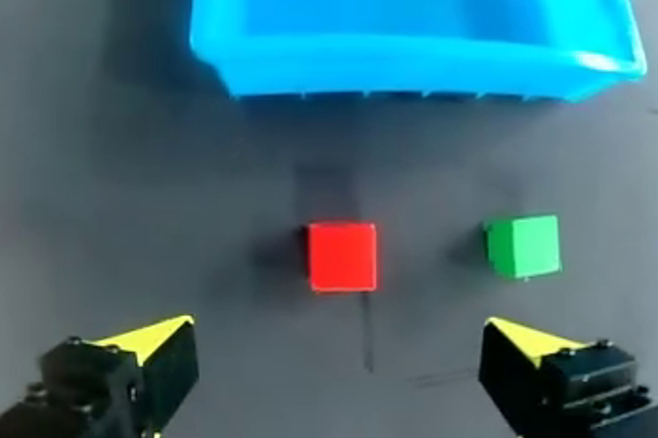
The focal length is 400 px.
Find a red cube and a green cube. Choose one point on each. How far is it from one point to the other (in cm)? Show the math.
Red cube: at (343, 254), depth ≈ 17.5 cm
Green cube: at (521, 247), depth ≈ 18.4 cm
Offset in the image plane ≈ 9.1 cm
Depth offset = 18.4 − 17.5 = 0.9 cm
Straight-line distance = √(offset in the image plane² + depth offset²) = √(9.1² + 0.9²) = 9.1 cm
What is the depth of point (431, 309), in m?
0.204
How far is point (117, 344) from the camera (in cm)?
8.0
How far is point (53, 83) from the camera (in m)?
0.204
